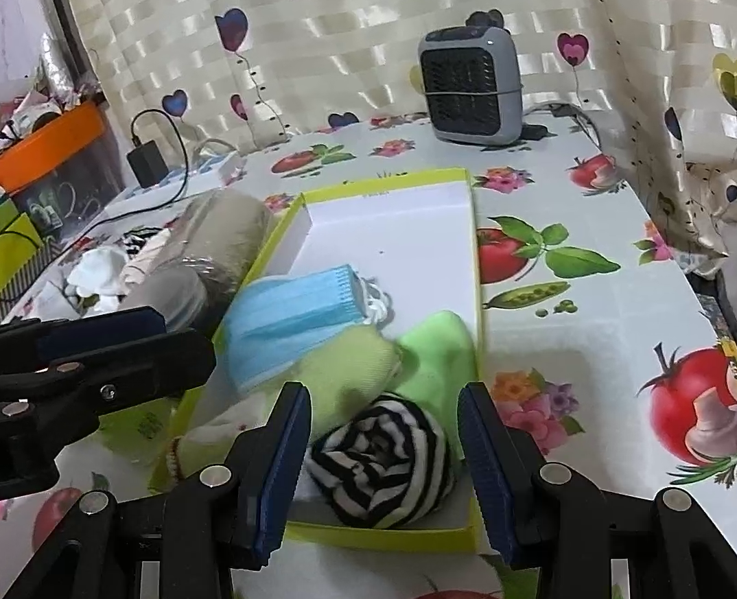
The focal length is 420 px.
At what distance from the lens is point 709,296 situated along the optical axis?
20.64 inches

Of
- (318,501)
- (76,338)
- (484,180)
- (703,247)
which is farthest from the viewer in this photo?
(703,247)

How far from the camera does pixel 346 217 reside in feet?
1.22

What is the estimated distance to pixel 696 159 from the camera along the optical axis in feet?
1.33

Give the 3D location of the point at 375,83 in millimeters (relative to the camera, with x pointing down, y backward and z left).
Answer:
(-311, -552, -9)

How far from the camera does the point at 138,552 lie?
6.4 centimetres

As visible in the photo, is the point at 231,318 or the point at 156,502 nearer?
the point at 156,502

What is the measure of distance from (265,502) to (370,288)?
0.19 m

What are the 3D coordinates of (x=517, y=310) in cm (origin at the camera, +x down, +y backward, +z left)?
(0.7, -24.3, -9.0)

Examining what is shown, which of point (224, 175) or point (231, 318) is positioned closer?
point (231, 318)

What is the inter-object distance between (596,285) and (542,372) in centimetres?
7.8

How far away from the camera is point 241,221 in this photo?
0.32 meters

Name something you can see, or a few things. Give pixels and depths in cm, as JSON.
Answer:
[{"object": "striped sock roll", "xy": [387, 470], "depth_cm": 15.4}]

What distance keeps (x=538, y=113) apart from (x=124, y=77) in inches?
26.83

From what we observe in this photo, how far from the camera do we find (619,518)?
66mm

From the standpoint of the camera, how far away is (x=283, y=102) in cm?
59.2

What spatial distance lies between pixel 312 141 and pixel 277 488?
0.59 metres

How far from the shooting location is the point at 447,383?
0.19 metres
